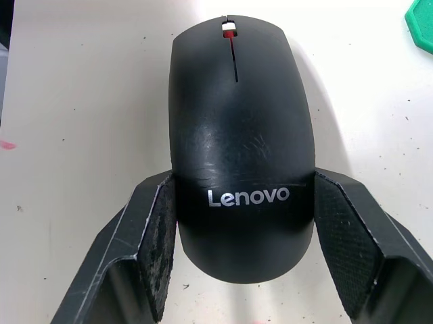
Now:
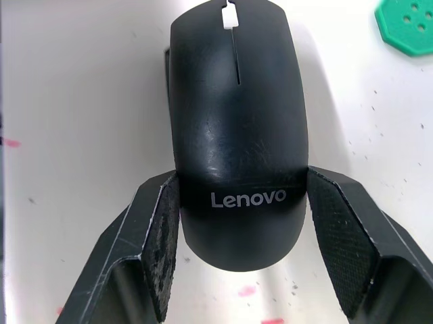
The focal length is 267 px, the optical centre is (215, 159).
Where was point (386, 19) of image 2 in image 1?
[419, 21]
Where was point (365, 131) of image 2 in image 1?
[397, 144]
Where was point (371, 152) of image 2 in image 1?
[405, 168]
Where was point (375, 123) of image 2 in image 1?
[409, 135]
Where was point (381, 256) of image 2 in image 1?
on the gripper
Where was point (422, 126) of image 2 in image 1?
out of view
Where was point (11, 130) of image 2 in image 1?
[7, 131]
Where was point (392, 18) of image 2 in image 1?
[425, 21]
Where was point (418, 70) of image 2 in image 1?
out of view
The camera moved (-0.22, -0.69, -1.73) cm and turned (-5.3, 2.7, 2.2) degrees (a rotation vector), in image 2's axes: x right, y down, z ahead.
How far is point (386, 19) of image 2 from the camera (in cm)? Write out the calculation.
In image 1: (419, 21)
Lens distortion: small
With the camera's turn undone = (419, 21) rotated by (5.3, -2.7, -2.2) degrees = (404, -14)
Disparity in y = -14 - 19 = -33 px
Pixels from centre = -14 - 159 = -173 px
Depth = (focal length * move down - pixels from centre * move ahead) / disparity = (267 * (-0.69) - (-173) * (-1.73)) / (-33) = (-184.23 - 299.29) / (-33) = -483.52 / (-33) = 14.7 cm
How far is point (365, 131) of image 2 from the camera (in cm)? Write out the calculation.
In image 1: (397, 144)
Lens distortion: small
With the camera's turn undone = (397, 144) rotated by (5.3, -2.7, -2.2) degrees = (380, 113)
Disparity in y = 113 - 131 = -18 px
Pixels from centre = 113 - 159 = -46 px
Depth = (focal length * move down - pixels from centre * move ahead) / disparity = (267 * (-0.69) - (-46) * (-1.73)) / (-18) = (-184.23 - 79.58) / (-18) = -263.81 / (-18) = 14.7 cm
